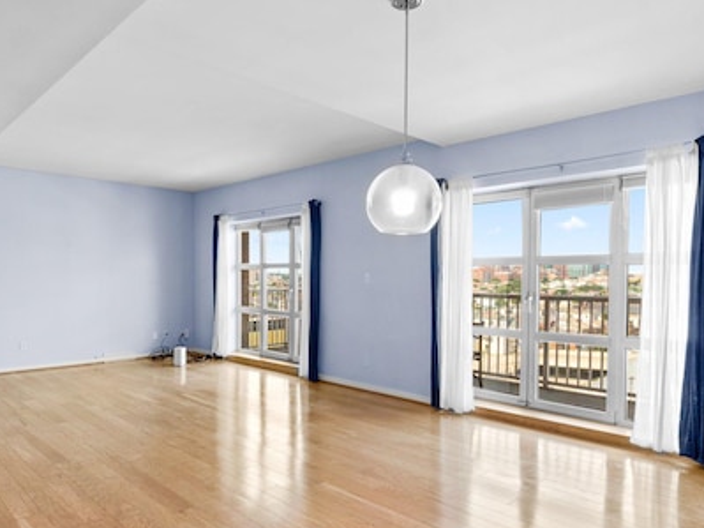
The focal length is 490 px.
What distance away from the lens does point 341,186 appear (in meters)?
6.28

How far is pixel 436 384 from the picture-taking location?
5.14 meters

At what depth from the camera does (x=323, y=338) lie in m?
6.42

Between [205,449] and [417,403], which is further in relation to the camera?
[417,403]

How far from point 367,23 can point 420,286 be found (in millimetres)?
3267

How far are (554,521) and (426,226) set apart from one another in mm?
1788

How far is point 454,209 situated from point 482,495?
2.82 metres

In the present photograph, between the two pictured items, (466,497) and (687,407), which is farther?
(687,407)

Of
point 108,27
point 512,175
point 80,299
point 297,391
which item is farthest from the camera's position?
point 80,299

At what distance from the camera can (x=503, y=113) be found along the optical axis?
4.21m

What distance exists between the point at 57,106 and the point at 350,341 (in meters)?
3.97

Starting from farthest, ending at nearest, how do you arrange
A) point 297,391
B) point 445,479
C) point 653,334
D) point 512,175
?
point 297,391
point 512,175
point 653,334
point 445,479

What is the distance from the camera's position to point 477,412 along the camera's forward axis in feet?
16.1

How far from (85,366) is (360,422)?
4.64m

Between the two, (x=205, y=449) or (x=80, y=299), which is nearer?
(x=205, y=449)

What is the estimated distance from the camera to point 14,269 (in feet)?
21.0

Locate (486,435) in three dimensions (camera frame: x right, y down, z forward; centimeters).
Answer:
(114, 147, 427)

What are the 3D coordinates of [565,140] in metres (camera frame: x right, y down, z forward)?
(1.85, -1.08, 4.47)

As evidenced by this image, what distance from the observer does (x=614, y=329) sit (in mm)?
4432

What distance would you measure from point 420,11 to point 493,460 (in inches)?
120

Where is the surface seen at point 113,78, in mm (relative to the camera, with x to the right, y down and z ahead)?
(-1738, -1345, 3474)

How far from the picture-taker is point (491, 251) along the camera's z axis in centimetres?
526

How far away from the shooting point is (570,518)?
2.81 metres
